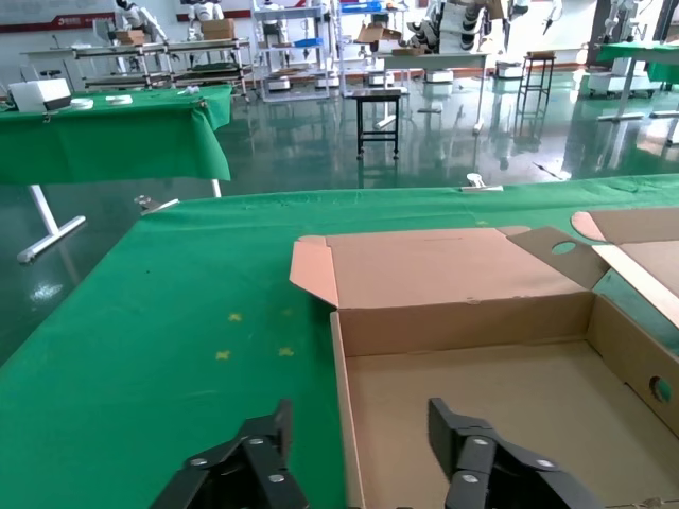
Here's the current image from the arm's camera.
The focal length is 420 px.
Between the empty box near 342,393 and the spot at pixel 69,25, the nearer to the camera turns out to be the empty box near 342,393.
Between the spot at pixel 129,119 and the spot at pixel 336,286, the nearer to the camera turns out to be the spot at pixel 336,286.
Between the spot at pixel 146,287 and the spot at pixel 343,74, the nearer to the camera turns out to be the spot at pixel 146,287.
